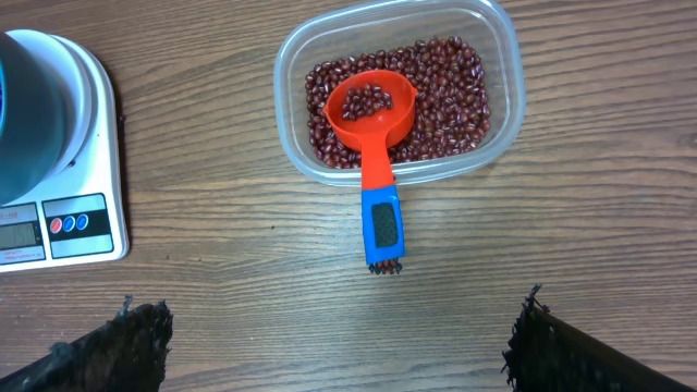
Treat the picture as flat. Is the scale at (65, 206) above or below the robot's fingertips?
Above.
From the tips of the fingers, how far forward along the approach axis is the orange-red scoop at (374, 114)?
Approximately 8.1 inches.
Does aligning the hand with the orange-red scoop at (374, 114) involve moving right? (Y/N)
Y.
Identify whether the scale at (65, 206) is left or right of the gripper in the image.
Left.
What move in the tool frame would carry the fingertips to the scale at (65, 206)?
10.3 inches left; 2.9 inches down; 8.5 inches forward.
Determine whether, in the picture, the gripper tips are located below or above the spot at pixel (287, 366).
Above.
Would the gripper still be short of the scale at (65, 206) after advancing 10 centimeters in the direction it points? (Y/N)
Y.
